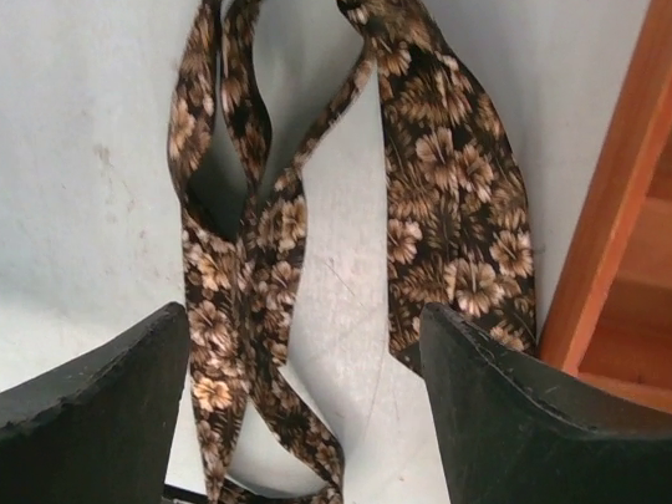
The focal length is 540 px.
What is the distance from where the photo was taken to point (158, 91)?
0.28 m

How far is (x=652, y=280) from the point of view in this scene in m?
0.27

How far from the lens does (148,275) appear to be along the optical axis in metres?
0.33

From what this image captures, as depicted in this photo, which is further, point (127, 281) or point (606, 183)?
point (127, 281)

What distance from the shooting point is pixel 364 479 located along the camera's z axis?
0.37 m

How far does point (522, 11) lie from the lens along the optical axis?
231 millimetres

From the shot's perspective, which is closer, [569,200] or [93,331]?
[569,200]

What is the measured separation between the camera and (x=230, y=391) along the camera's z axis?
0.35 m

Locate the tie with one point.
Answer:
(452, 199)

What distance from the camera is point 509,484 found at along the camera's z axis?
0.281 feet

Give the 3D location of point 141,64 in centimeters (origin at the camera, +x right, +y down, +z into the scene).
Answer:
(-10.2, -9.8, 27.2)

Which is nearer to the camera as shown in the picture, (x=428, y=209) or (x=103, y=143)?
(x=428, y=209)

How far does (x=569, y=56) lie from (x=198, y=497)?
1.284 feet

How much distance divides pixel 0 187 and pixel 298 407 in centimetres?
23.2

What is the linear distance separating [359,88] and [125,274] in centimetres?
19.2

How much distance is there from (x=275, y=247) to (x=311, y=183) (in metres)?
0.04

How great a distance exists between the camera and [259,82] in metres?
0.27

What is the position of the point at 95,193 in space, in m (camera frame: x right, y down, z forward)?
(-0.144, -0.035, 0.312)
